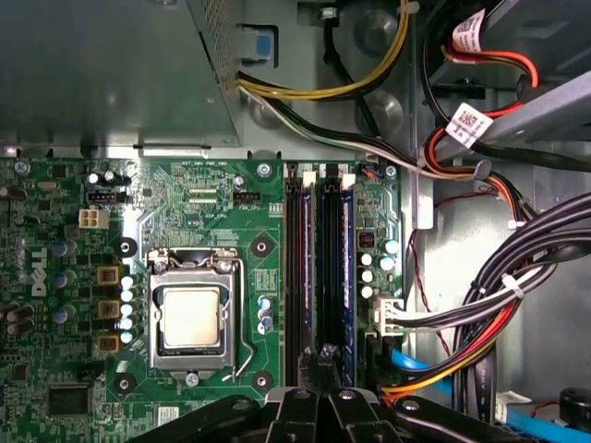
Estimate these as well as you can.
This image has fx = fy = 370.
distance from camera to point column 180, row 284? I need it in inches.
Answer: 7.9 in
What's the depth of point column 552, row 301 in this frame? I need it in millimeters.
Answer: 237 mm
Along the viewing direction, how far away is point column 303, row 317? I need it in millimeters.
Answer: 202 mm
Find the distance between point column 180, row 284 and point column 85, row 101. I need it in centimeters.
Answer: 10.1 cm
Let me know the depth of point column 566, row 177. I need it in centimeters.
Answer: 17.1 cm
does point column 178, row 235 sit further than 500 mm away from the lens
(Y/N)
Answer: N
